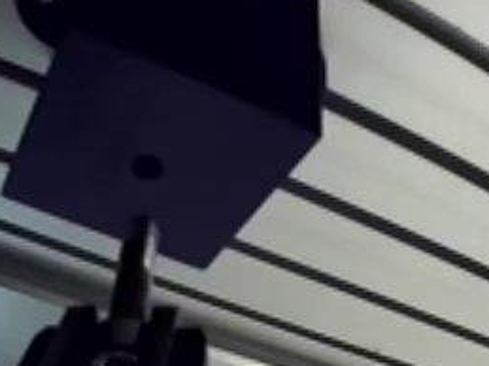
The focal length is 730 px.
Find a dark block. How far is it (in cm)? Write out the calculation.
Pixel: (174, 129)
Endpoints: (59, 50), (304, 153)
Apparent size = √((304 - 59)² + (153 - 50)²) = 266 px
True size ≈ 7.3 cm
Depth = focal length · true size / apparent size = 730 · 7.3 / 266 = 20.0 cm
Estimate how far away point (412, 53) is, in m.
0.25
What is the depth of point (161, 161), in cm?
20.7
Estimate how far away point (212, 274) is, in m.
0.37
